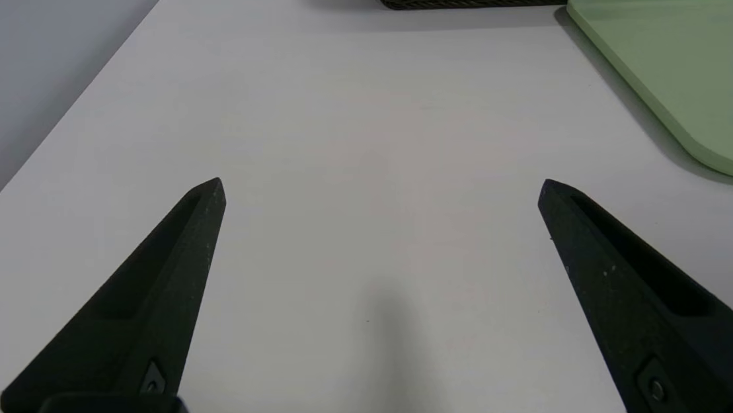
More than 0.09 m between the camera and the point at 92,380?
no

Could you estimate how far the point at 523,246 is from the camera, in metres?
0.223 m

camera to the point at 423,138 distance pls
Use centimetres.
28.9 cm

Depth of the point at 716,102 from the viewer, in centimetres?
30.6 cm

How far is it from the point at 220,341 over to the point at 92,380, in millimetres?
134 mm

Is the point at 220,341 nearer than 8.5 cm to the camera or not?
no

